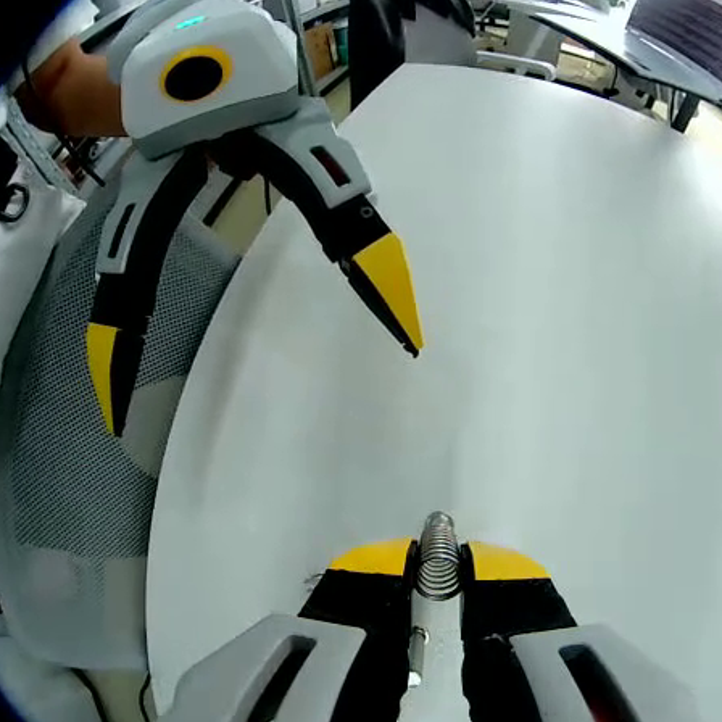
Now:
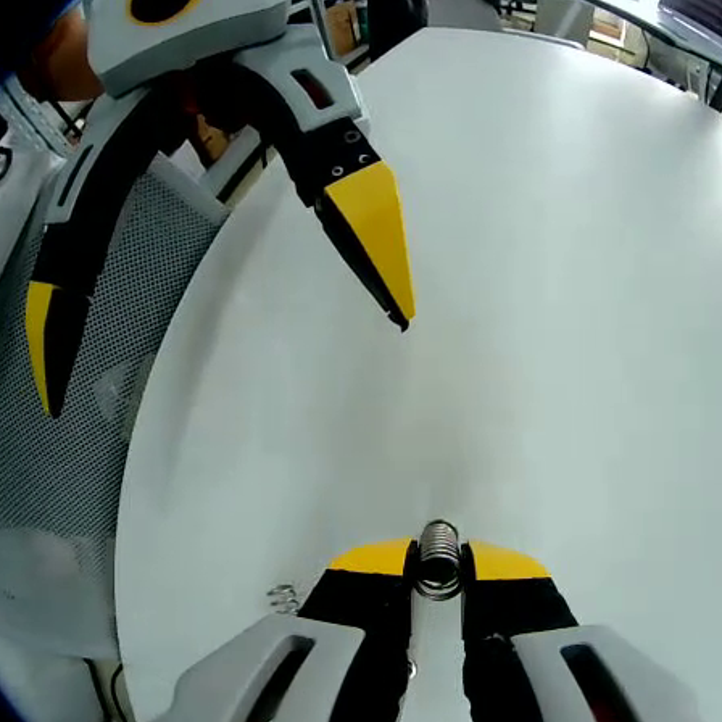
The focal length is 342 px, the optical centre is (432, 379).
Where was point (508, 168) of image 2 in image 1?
[488, 205]
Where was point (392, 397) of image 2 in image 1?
[400, 411]
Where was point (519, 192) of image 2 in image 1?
[499, 228]
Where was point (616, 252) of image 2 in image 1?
[584, 276]
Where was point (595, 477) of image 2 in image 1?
[572, 469]
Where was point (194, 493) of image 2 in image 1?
[227, 504]
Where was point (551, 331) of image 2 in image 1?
[529, 350]
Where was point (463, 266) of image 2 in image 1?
[453, 298]
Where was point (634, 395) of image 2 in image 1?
[602, 399]
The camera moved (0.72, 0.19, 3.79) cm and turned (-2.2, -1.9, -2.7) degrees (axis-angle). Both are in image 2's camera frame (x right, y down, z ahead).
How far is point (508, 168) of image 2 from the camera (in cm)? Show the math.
In image 1: (488, 205)
Lens distortion: too large to triangulate
Depth ~ 21.2 cm
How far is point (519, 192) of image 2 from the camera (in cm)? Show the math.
In image 1: (499, 228)
Lens distortion: too large to triangulate
Depth ~ 20.5 cm
